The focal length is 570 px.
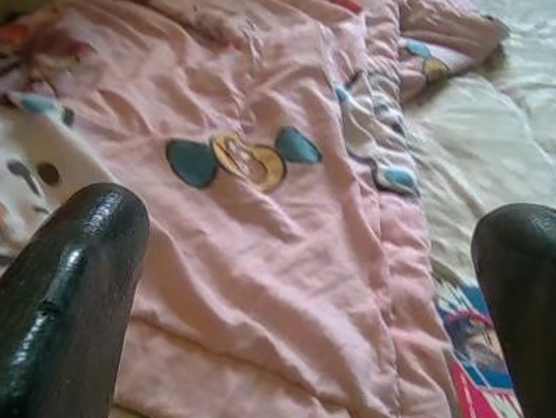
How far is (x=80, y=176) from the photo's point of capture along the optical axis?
0.420 metres

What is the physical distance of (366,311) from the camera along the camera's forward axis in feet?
1.348

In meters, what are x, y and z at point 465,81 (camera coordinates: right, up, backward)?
(0.263, 0.179, -0.785)

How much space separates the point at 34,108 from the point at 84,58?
231 millimetres

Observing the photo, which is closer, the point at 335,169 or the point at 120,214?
the point at 120,214

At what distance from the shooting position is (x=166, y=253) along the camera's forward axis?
0.401 meters

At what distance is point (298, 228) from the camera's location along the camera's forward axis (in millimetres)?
470

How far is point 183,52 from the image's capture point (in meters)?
0.687

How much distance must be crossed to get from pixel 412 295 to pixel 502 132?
0.357 m

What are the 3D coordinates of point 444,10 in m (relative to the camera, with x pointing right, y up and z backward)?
(0.244, 0.291, -0.815)

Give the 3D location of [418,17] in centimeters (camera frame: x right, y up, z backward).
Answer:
(20.1, 27.5, -79.9)

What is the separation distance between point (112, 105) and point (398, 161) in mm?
284

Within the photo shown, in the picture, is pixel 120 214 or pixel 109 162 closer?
pixel 120 214

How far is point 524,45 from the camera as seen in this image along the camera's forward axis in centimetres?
91.3

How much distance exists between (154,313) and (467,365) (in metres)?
0.218

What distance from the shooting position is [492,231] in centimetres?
9.6

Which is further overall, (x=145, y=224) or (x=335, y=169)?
(x=335, y=169)

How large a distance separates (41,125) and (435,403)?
347 mm

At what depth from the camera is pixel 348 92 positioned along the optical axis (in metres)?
0.613

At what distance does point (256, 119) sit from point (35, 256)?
484 mm

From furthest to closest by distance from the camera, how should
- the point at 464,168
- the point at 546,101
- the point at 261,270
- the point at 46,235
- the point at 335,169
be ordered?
the point at 546,101 > the point at 464,168 > the point at 335,169 > the point at 261,270 > the point at 46,235

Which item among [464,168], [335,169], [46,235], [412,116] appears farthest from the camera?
[412,116]

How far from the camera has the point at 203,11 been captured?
769 millimetres
